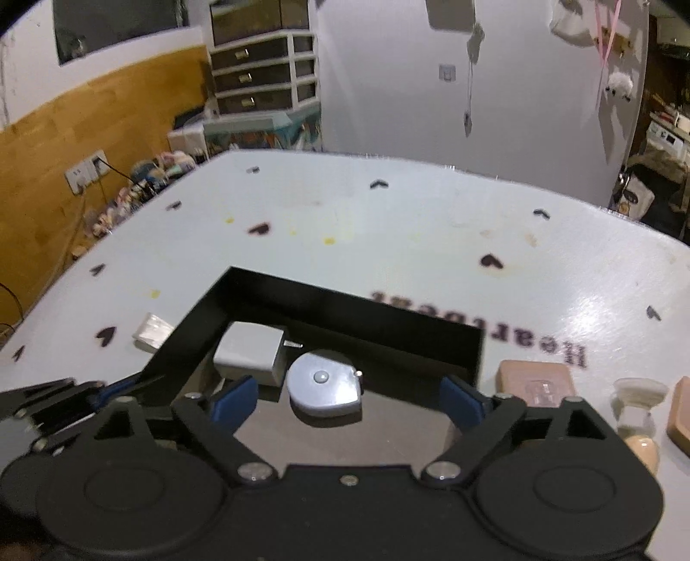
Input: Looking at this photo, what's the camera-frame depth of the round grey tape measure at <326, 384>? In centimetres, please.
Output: It's roughly 22.1cm from the lens.
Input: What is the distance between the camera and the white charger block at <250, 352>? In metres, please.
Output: 0.228m, roughly.
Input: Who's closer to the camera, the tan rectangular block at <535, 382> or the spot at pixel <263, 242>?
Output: It's the tan rectangular block at <535, 382>.
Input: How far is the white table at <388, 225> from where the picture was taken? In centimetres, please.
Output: Roughly 39.1cm.
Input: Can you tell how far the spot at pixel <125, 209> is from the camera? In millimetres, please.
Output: Roughly 794mm.
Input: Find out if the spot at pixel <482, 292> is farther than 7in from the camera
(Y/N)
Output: Y.
